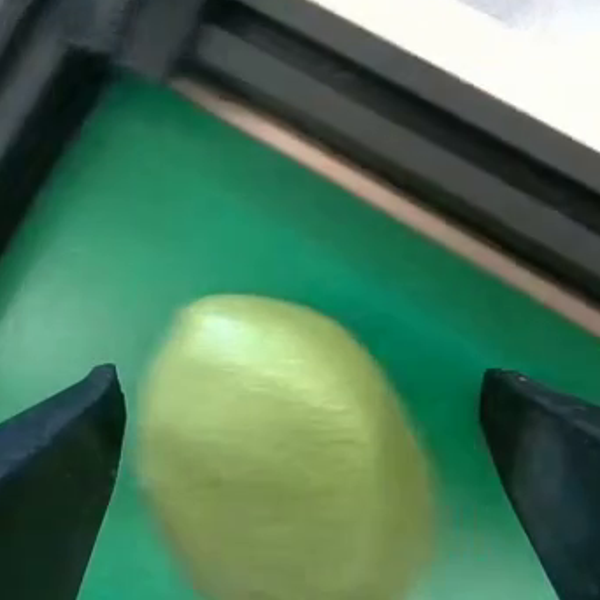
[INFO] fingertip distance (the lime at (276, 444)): 0.024 m
